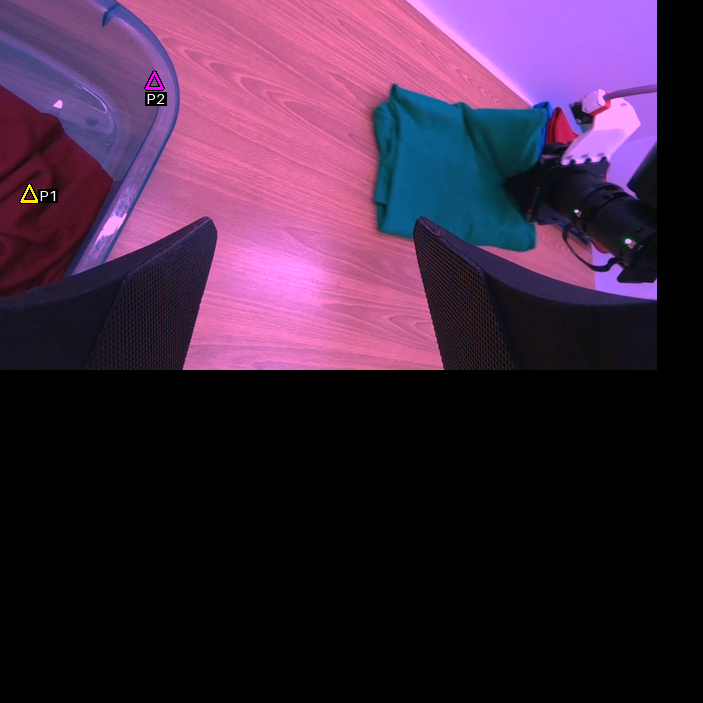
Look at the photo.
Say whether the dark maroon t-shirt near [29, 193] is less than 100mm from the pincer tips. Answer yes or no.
No
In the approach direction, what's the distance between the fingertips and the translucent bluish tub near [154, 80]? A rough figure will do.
150mm
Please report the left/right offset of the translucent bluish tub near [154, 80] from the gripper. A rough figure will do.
Left by 127mm
